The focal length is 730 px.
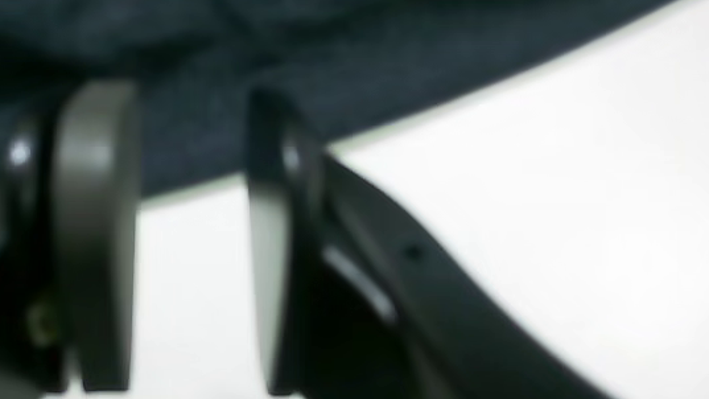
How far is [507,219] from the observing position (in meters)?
0.180

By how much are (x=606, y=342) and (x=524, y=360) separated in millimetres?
113

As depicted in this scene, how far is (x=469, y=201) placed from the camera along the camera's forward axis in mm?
179

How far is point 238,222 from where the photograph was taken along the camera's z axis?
16.2cm

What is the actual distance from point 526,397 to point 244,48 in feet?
0.389

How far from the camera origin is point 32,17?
14.9 cm

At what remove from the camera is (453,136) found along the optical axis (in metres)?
0.183

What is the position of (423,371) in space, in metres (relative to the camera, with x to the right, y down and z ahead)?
(0.006, 0.016, 0.071)

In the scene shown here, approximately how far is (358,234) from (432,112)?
10.1 centimetres

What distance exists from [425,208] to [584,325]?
0.141ft

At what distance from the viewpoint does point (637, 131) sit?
196 mm

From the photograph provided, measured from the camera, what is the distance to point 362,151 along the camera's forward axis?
0.575 ft

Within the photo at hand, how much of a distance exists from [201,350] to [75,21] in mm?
78

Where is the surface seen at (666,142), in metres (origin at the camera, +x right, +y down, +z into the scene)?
(0.073, -0.014, 0.198)

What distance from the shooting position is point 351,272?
84mm

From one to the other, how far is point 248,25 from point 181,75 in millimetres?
19

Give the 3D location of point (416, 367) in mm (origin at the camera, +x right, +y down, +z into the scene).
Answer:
(5, 16, 72)

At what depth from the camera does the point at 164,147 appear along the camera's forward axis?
6.26 inches
